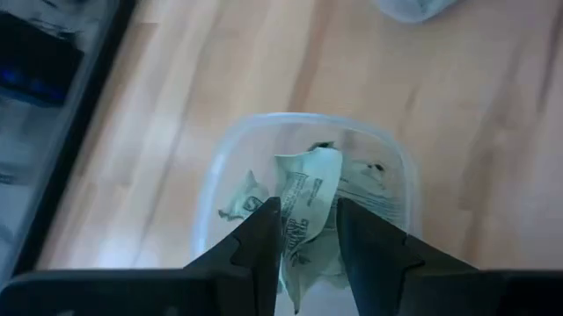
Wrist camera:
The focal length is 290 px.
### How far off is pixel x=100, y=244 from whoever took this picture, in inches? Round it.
10

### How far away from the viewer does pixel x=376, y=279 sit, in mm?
71

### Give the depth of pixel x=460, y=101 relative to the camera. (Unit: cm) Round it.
14

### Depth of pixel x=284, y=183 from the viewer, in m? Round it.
0.12

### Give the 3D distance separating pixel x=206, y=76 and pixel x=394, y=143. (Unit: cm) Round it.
16

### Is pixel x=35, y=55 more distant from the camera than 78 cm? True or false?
true

